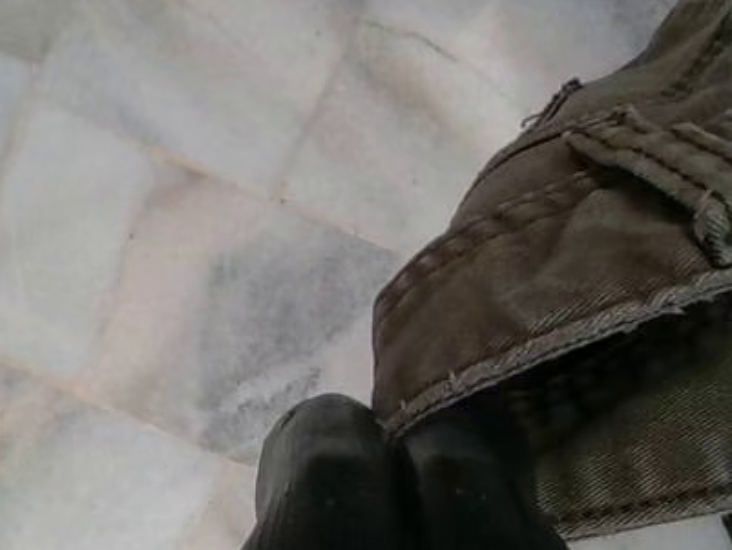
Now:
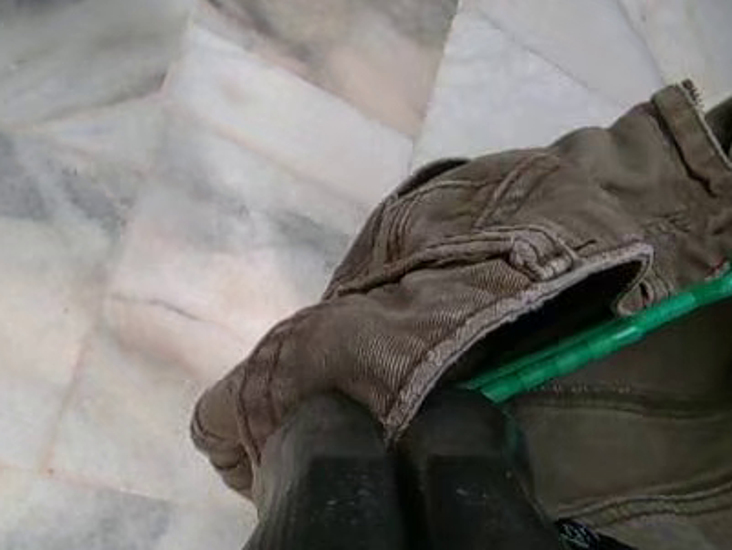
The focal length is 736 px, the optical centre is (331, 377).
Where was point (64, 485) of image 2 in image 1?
[293, 217]
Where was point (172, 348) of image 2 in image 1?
[423, 89]
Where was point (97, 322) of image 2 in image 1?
[349, 50]
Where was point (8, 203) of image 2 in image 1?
out of view
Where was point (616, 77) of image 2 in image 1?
out of view
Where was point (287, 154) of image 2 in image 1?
out of view
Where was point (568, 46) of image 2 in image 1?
out of view
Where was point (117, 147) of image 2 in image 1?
out of view
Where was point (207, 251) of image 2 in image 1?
out of view
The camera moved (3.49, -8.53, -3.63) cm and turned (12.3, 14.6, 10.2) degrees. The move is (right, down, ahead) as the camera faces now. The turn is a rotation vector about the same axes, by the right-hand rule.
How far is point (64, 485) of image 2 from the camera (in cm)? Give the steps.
Same point in image 1: (293, 217)
Lens distortion: small
Corrected for the turn = (293, 217) rotated by (-12.3, -14.6, -10.2) degrees = (87, 400)
Shift in y = 400 - 485 = -85 px
Pixels from centre = 400 - 377 = 23 px
Depth = (focal length * move down - pixels from centre * move ahead) / shift = (736 * (-8.53) - 23 * (-3.63)) / (-85) = (-6278.08 - (-83.49)) / (-85) = -6194.59 / (-85) = 72.9 cm
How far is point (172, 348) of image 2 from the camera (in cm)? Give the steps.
Same point in image 1: (423, 89)
Lens distortion: small
Corrected for the turn = (423, 89) rotated by (-12.3, -14.6, -10.2) degrees = (198, 263)
Shift in y = 263 - 348 = -85 px
Pixels from centre = 263 - 377 = -114 px
Depth = (focal length * move down - pixels from centre * move ahead) / shift = (736 * (-8.53) - (-114) * (-3.63)) / (-85) = (-6278.08 - 413.82) / (-85) = -6691.9 / (-85) = 78.7 cm
